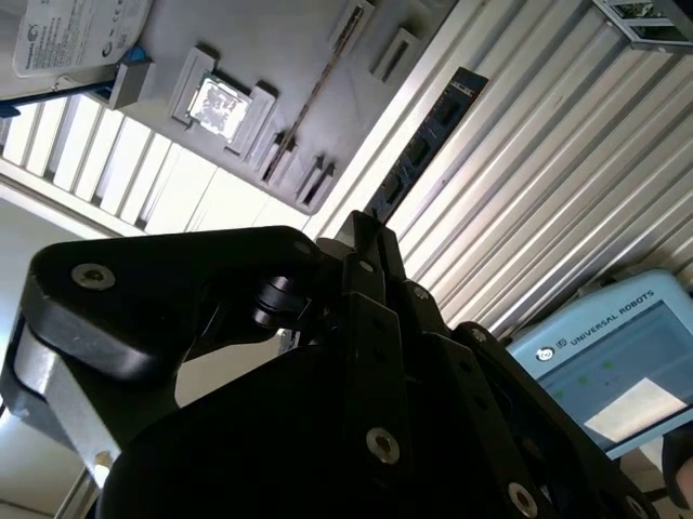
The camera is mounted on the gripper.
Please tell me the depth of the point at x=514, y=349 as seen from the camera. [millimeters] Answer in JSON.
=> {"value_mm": 393}
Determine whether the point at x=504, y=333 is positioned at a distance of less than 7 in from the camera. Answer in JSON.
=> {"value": false}
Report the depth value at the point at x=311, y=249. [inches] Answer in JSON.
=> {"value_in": 4.4}
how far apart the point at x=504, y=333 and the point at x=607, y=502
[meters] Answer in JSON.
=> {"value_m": 0.366}
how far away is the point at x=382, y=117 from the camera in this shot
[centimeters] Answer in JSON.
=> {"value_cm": 32.5}
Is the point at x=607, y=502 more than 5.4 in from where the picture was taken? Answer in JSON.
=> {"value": false}
